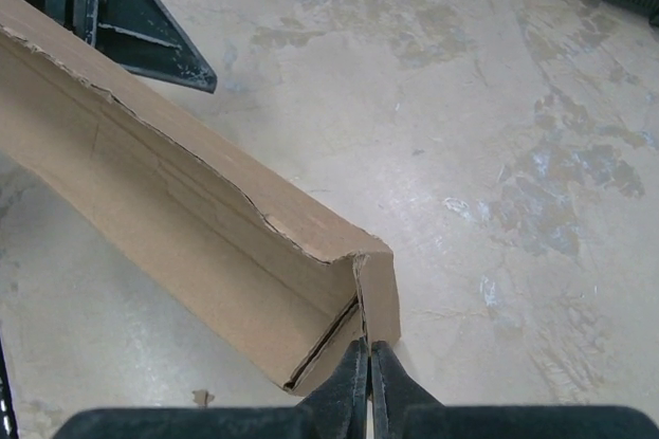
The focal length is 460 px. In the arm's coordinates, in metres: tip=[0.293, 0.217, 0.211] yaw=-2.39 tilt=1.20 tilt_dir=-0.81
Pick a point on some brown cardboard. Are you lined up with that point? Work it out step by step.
Brown cardboard: at (276, 271)
Where the gripper would land if it went straight down: (376, 396)
Error right in the picture ≈ -0.036 m
Error up in the picture ≈ 0.028 m
Picture right, in the arm's axes = (cos(yaw), sin(yaw)) = (cos(-2.39), sin(-2.39)) = (-0.731, -0.683)
Picture up, in the arm's axes = (-sin(yaw), cos(yaw)) = (0.683, -0.731)
Move = error right × picture right + error up × picture up = -0.036 × (-0.731, -0.683) + 0.028 × (0.683, -0.731) = (0.045, 0.004) m
Target = tip + move = (0.293, 0.217) + (0.045, 0.004) = (0.338, 0.221) m
Length of the move = √(0.045² + 0.004²) = 0.045 m
Lined up (within 0.02 m)? 0.045 ≥ 0.02, so no
